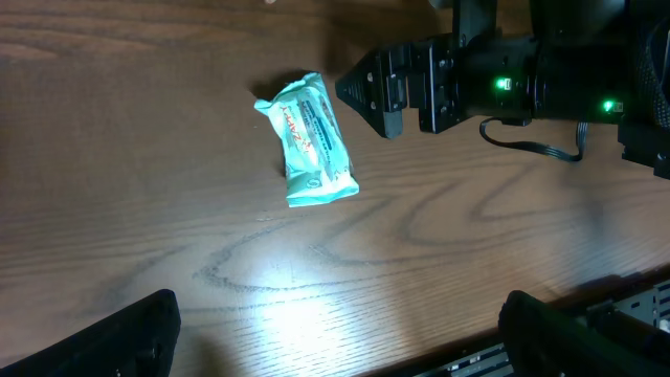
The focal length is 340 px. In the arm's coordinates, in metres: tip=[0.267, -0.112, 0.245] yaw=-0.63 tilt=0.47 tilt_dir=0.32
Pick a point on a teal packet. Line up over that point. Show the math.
Teal packet: at (298, 111)
Where the gripper would land: (264, 202)
Error right in the image: about 0.027 m
Error up in the image: about 0.085 m
Image right, in the arm's axes = (cos(yaw), sin(yaw)) = (cos(-0.63), sin(-0.63)) = (0.808, -0.589)
Image up, in the arm's axes = (-sin(yaw), cos(yaw)) = (0.589, 0.808)
Move = error right * image right + error up * image up = 0.027 * (0.808, -0.589) + 0.085 * (0.589, 0.808) = (0.072, 0.053) m
Target = tip + move = (0.267, -0.112) + (0.072, 0.053) = (0.339, -0.059) m
Distance to move = sqrt(0.072^2 + 0.053^2) = 0.089 m
Lined up to begin with (within 0.02 m)? 0.089 >= 0.02, so no
